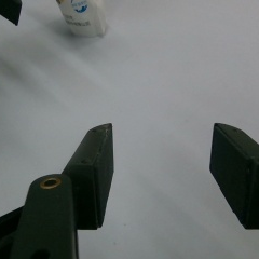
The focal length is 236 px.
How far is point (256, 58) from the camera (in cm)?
23.3
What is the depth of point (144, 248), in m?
0.150
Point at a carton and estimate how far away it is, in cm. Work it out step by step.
Position in the image: (83, 16)
Opposite edges: (64, 18), (105, 18)
Span in pixels = 105 - 64 = 41 px
Physical span ≈ 5.0 cm
Depth = focal length · physical span / span in pixels = 236 · 5.0 / 41 = 28.8 cm
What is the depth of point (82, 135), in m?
0.210
